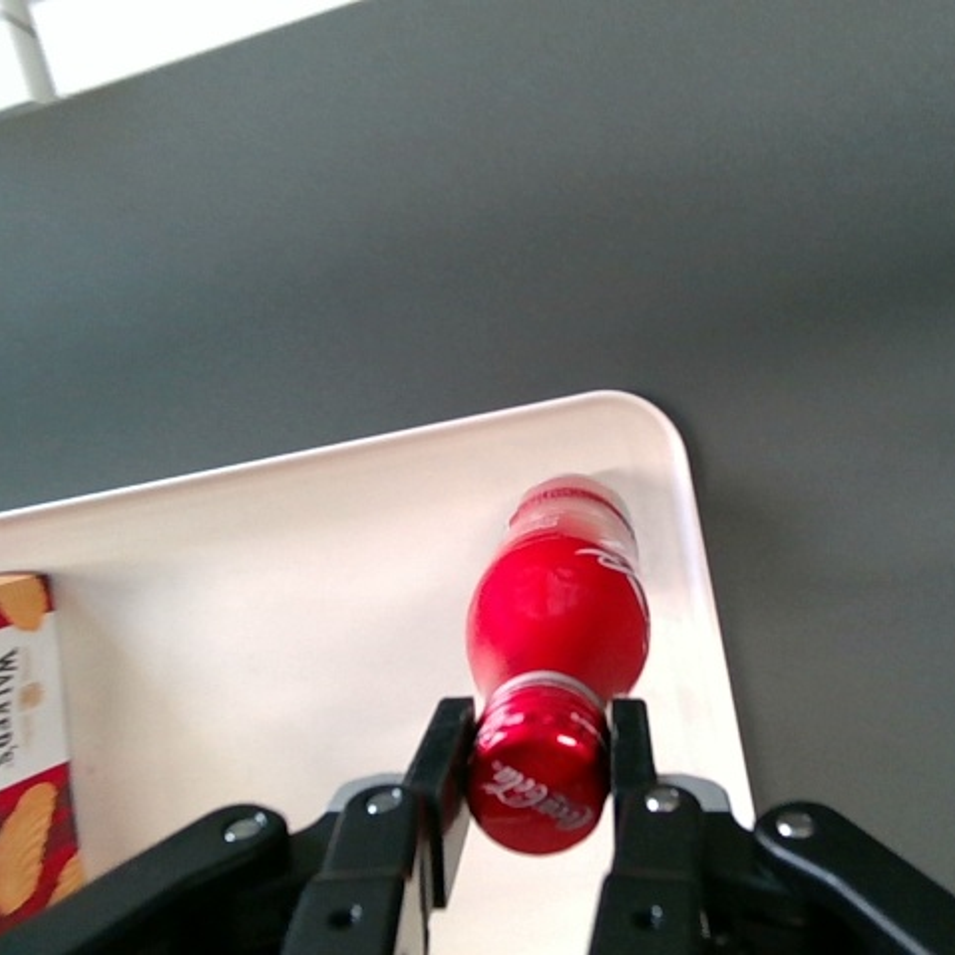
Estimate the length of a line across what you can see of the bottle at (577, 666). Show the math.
Physical size ≈ 4.1 cm
Endpoints: (470, 666), (643, 666)
Apparent size = 643 - 470 = 173 px
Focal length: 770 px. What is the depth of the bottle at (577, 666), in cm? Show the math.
Distance = focal length · physical size / apparent size = 770 · 4.1 / 173 = 18.2 cm
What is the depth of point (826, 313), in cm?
33.0
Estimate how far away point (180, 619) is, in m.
0.355
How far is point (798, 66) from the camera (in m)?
0.326
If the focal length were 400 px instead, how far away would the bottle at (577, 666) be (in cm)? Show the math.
Distance = focal length · physical size / apparent size = 400 · 4.1 / 173 = 9.5 cm
